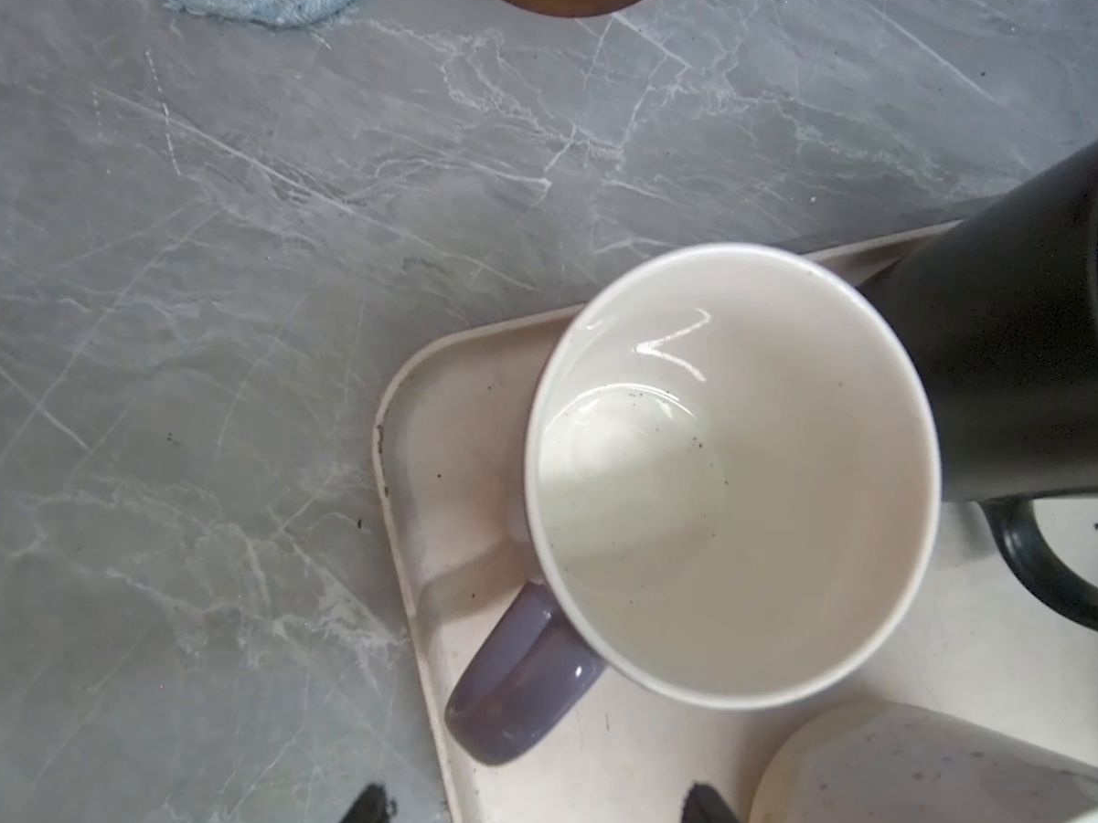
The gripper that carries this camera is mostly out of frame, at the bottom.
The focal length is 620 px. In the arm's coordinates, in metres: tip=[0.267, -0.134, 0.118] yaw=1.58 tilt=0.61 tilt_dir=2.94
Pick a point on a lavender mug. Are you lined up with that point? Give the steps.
Lavender mug: pixel (728, 477)
Where the gripper would land if lowered straight down: (521, 755)
Offset right in the image ≈ 0.077 m
Offset up in the image ≈ 0.062 m
Image right, in the arm's axes = (cos(yaw), sin(yaw)) = (cos(1.58), sin(1.58)) = (-0.009, 1.000)
Image up, in the arm's axes = (-sin(yaw), cos(yaw)) = (-1.000, -0.009)
Move = offset right × image right + offset up × image up = 0.077 × (-0.009, 1.000) + 0.062 × (-1.000, -0.009) = (-0.063, 0.076) m
New position = tip + move = (0.267, -0.134) + (-0.063, 0.076) = (0.204, -0.058) m
Length of the move = √((-0.063)² + 0.076²) = 0.099 m
Lined up (within 0.02 m)? 0.099 ≥ 0.02, so no
